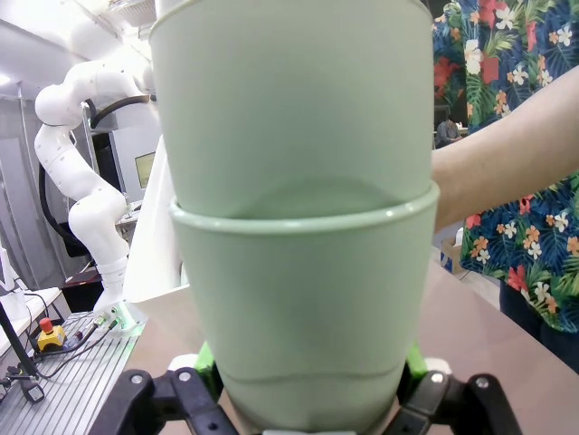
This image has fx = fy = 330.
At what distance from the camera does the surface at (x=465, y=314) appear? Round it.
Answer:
44 cm
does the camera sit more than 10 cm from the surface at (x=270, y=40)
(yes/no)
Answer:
no
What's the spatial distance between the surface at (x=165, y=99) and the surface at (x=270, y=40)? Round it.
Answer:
3 cm
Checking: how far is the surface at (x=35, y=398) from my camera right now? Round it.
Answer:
54 cm
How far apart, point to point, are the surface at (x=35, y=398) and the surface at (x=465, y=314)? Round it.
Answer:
95 cm
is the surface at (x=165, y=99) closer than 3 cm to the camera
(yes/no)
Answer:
no
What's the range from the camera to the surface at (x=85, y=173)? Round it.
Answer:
77 cm
